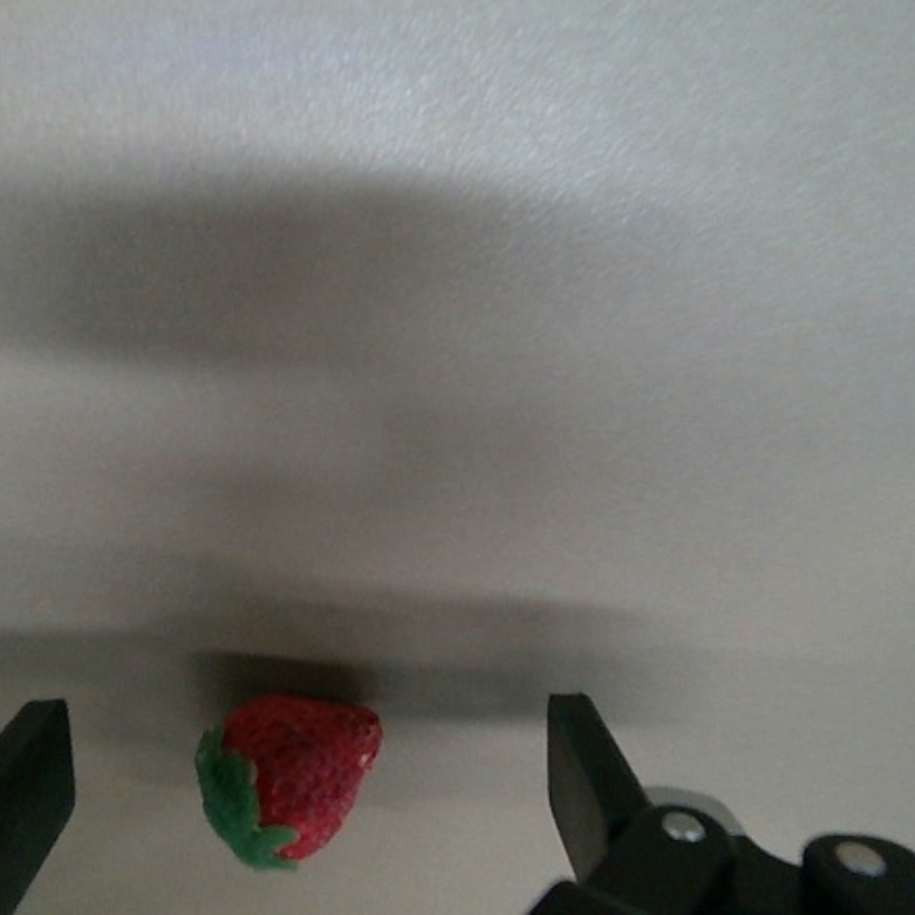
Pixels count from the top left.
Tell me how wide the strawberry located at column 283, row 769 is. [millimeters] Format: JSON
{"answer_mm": 38}

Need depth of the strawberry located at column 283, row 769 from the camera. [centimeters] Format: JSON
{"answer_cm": 15.6}

